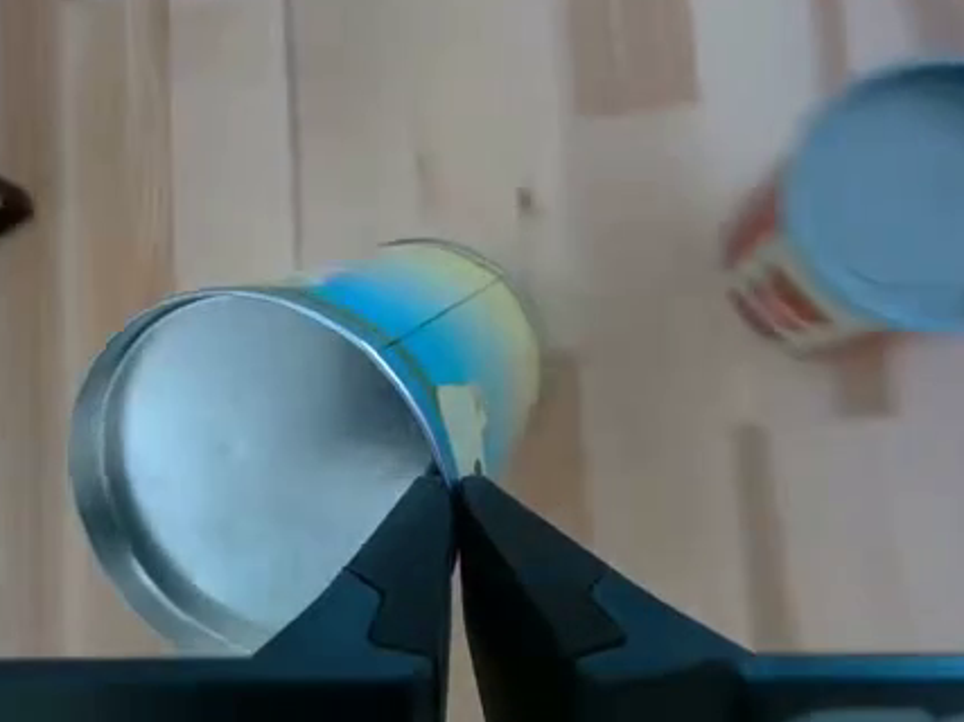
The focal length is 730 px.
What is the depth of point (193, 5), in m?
0.261
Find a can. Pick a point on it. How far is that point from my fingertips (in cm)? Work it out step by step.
Where the fingertips would meet: at (451, 512), depth ≈ 11.0 cm
Can: at (915, 229), depth ≈ 16.0 cm
Forward = object depth - fingertip depth = 16.0 - 11.0 = 5.0 cm
Right of the fingertips ≈ 10.7 cm
Down from the fingertips ≈ -5.4 cm
Distance = √(forward² + right² + down²) = √(5.0² + 10.7² + (-5.4)²) = 13.0 cm
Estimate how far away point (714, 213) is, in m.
0.219
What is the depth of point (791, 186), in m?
0.161
